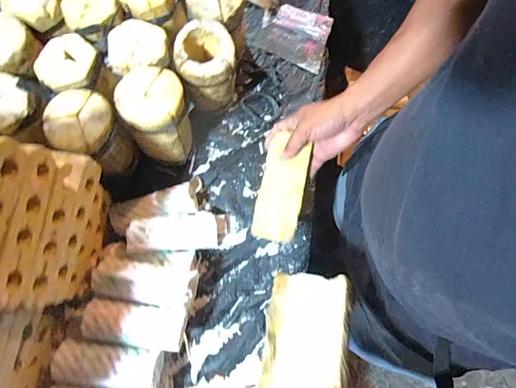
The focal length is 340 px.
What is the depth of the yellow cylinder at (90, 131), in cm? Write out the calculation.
Endpoints: (44, 108), (138, 156)
Actual size: about 16.4 cm
Size in the image = sqrt((138 - 44)^2 + (156 - 108)^2) = 106 px
Distance from the camera = focal length * actual size / size in the image = 340 * 16.4 / 106 = 52.6 cm
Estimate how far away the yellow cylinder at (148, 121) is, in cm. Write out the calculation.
Endpoints: (157, 66), (158, 161)
Actual size: about 15.1 cm
Size in the image = sqrt((158 - 157)^2 + (161 - 66)^2) = 95 px
Distance from the camera = focal length * actual size / size in the image = 340 * 15.1 / 95 = 54.0 cm
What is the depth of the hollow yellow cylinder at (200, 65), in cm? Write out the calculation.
Endpoints: (204, 20), (204, 111)
Actual size: about 15.0 cm
Size in the image = 111 - 20 = 91 px
Distance from the camera = focal length * actual size / size in the image = 340 * 15.0 / 91 = 56.0 cm
